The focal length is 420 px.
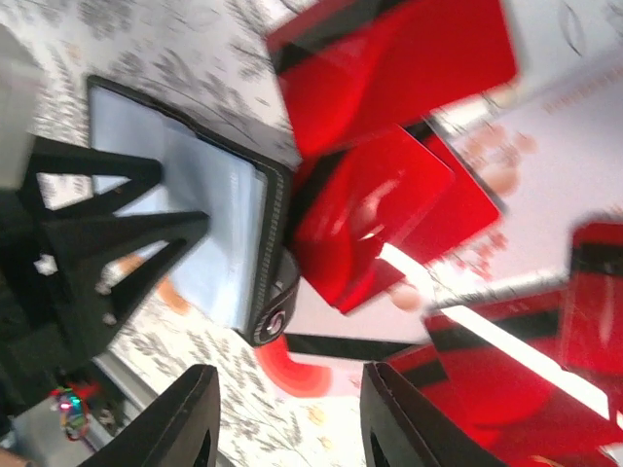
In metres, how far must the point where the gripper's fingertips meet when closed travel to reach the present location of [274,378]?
0.161

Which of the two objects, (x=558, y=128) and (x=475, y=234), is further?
(x=475, y=234)

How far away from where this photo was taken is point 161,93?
21.5 centimetres

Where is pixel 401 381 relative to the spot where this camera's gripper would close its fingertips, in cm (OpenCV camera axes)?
(2.1, -0.6, -1.4)

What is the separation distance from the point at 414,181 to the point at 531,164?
0.038 meters

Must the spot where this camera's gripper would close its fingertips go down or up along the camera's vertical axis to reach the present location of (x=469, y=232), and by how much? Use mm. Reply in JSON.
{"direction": "up", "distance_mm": 35}

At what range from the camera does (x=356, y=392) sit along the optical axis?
21.4cm

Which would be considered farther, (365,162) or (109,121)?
(109,121)

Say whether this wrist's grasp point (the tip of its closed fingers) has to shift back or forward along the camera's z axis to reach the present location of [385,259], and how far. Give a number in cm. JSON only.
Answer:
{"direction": "forward", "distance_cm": 7.8}

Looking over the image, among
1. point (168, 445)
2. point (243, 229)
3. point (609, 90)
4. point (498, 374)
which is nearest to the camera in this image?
point (168, 445)

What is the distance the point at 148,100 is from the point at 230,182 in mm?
73

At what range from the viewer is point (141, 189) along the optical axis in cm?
22.3

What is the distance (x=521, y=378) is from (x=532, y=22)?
122 millimetres

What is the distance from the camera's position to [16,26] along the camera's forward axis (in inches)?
10.55

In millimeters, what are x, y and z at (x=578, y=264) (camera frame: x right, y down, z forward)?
(85, 10, 137)

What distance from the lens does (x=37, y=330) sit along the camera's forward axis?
0.135 metres

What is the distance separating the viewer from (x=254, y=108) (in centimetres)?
18.6

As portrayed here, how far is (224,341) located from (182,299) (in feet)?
0.132

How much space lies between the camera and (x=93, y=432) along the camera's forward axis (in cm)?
41.3

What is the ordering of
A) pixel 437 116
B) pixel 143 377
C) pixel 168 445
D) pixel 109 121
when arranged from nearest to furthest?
1. pixel 168 445
2. pixel 437 116
3. pixel 109 121
4. pixel 143 377

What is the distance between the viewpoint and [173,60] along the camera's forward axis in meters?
0.203

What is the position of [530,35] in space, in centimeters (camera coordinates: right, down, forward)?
(6.3, -5.8, 12.5)

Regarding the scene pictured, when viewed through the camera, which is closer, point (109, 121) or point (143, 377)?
point (109, 121)

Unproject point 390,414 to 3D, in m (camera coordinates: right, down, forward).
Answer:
(0.014, 0.031, 0.072)

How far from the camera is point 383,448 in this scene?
81 millimetres

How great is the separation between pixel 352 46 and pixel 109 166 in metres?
0.130

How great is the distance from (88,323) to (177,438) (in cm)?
11.5
